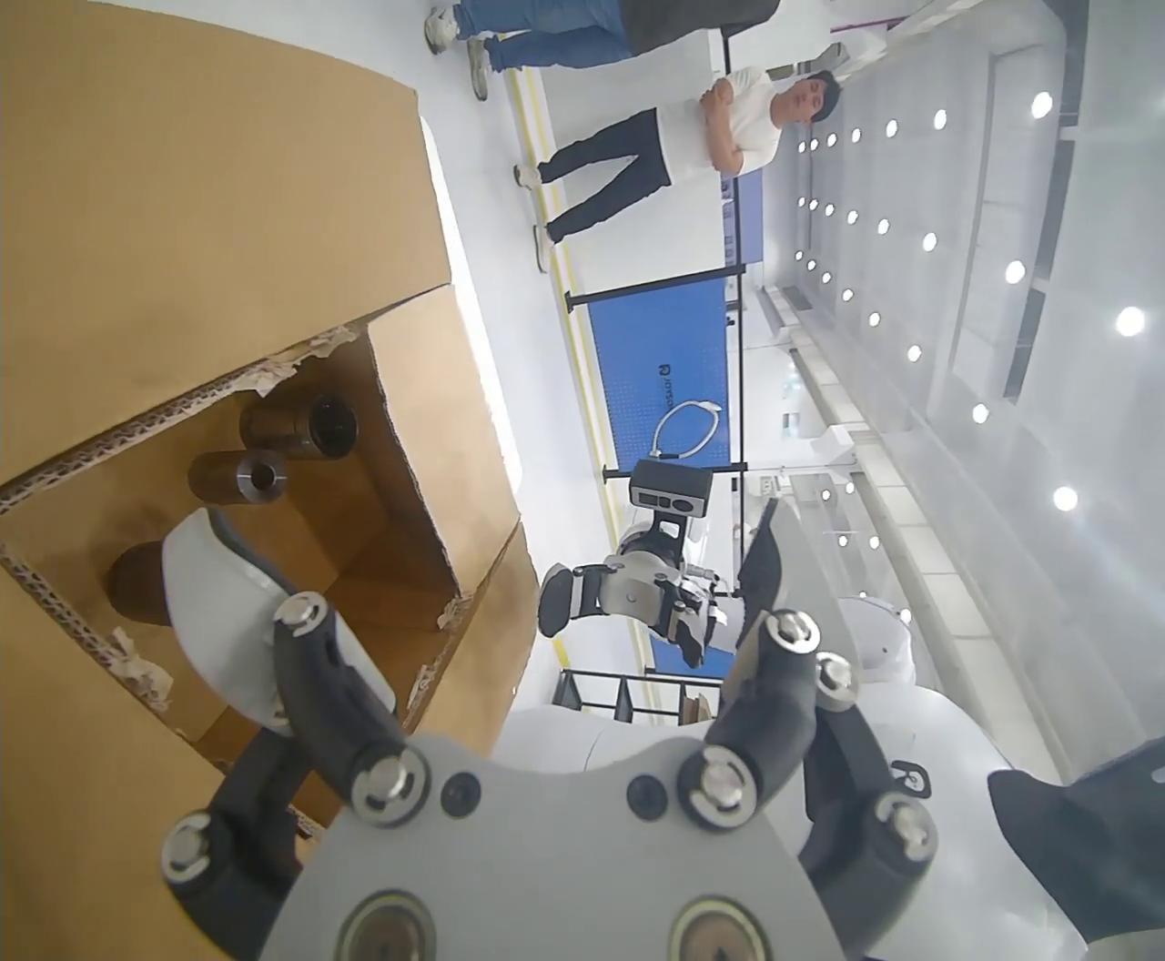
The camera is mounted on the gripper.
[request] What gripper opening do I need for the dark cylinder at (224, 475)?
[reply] about 0.034 m
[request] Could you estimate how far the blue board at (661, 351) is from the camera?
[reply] about 2.970 m
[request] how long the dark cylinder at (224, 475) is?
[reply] about 0.063 m
